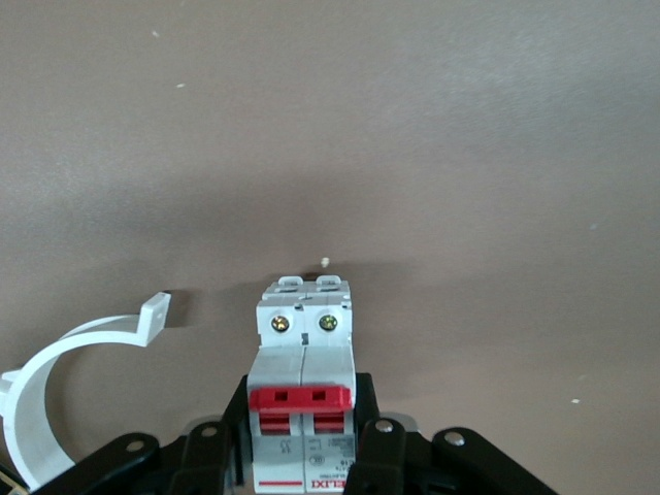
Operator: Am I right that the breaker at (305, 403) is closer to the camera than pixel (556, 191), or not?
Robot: yep
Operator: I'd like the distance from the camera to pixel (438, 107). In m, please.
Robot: 0.18 m
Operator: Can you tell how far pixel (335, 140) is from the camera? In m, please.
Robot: 0.19 m
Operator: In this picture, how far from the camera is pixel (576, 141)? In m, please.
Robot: 0.18 m
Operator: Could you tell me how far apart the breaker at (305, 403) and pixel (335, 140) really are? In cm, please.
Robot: 12 cm
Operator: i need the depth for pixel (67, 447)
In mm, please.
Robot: 228 mm
